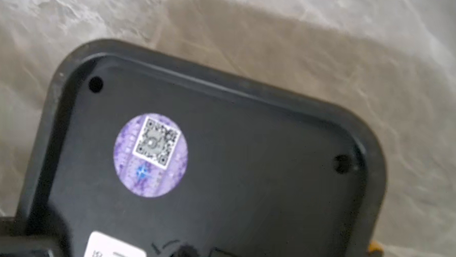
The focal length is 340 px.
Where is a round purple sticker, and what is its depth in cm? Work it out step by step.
Pixel: (149, 148)
Opposite edges: (113, 155), (187, 155)
Size in pixels = 187 - 113 = 74 px
True size ≈ 2.4 cm
Depth = focal length · true size / size in pixels = 340 · 2.4 / 74 = 11.0 cm
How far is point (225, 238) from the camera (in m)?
0.10
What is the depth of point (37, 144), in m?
0.11
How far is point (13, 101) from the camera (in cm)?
15.1
